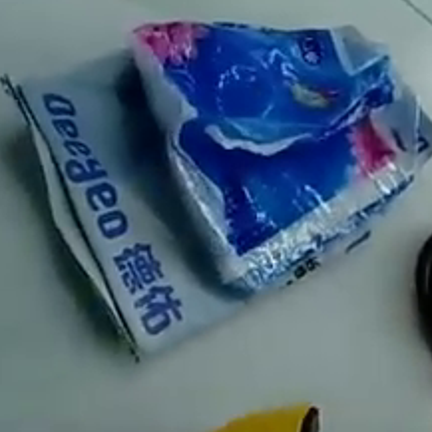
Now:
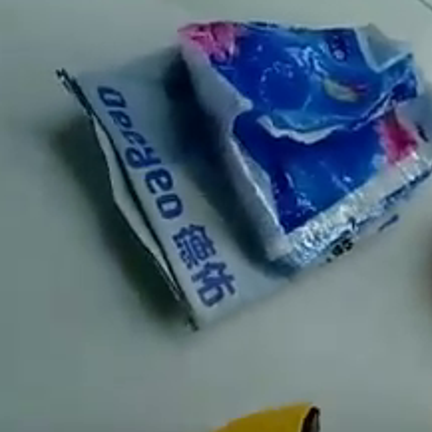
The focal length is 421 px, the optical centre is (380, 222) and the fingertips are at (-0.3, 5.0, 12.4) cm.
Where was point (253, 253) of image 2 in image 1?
[206, 275]
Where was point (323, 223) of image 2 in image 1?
[284, 243]
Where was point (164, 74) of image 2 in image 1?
[116, 79]
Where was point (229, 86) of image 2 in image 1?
[178, 93]
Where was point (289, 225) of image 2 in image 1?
[245, 245]
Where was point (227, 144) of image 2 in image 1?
[171, 157]
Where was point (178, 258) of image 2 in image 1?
[120, 282]
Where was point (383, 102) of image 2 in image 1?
[355, 108]
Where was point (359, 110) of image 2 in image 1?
[328, 117]
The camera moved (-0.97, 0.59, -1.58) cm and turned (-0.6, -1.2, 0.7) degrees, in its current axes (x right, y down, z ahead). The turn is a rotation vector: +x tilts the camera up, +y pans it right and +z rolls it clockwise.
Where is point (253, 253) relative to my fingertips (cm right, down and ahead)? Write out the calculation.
Match in image 1: (206, 275)
Lens distortion: too large to triangulate
Depth by eye ≈ 15.4 cm
Right of the camera ≈ -4.8 cm
Down from the camera ≈ 1.2 cm
From the fingertips = (right, down, depth) - fingertips = (-4.8, 1.2, 15.4) - (-0.3, 5.0, 12.4) = (-4.5, -3.8, 3.0) cm
Would closing now pinch that exact spot? no
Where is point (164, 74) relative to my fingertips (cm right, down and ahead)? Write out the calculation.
Match in image 1: (116, 79)
Lens distortion: too large to triangulate
Depth by eye ≈ 14.9 cm
Right of the camera ≈ -8.9 cm
Down from the camera ≈ -6.1 cm
From the fingertips = (right, down, depth) - fingertips = (-8.9, -6.1, 14.9) - (-0.3, 5.0, 12.4) = (-8.6, -11.1, 2.5) cm
Would closing now pinch that exact spot? no
